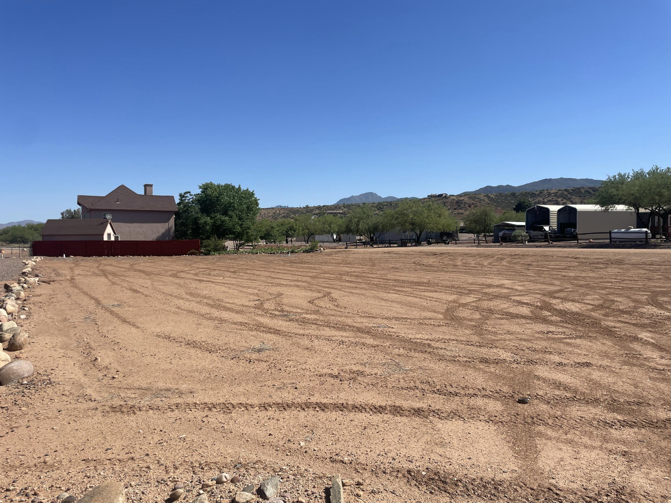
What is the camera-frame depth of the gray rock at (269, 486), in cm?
297.0
